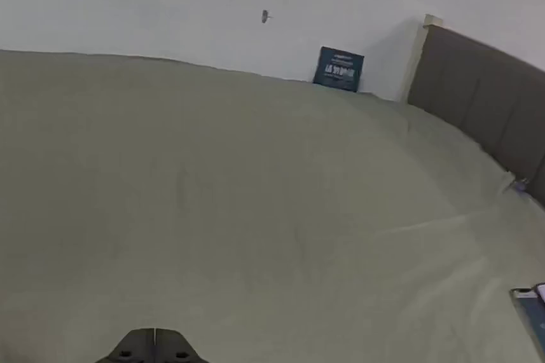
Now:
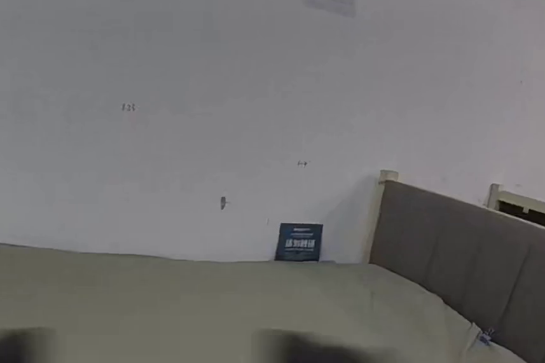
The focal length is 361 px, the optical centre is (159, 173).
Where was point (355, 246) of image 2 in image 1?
[395, 82]
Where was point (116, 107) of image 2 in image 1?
out of view
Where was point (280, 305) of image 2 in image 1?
[319, 113]
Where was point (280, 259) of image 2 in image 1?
[319, 82]
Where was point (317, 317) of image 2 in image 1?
[355, 128]
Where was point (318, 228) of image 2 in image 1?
[359, 59]
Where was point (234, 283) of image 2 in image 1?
[272, 91]
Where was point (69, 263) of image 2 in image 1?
[105, 63]
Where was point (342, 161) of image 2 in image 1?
out of view
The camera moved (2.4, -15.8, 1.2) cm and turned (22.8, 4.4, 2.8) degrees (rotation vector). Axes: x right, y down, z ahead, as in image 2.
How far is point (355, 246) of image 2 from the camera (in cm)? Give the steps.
In image 1: (395, 82)
Lens distortion: too large to triangulate
Depth ≈ 124.5 cm
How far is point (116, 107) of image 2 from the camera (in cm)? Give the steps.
In image 1: out of view, so can't triangulate
Depth ≈ 111.3 cm
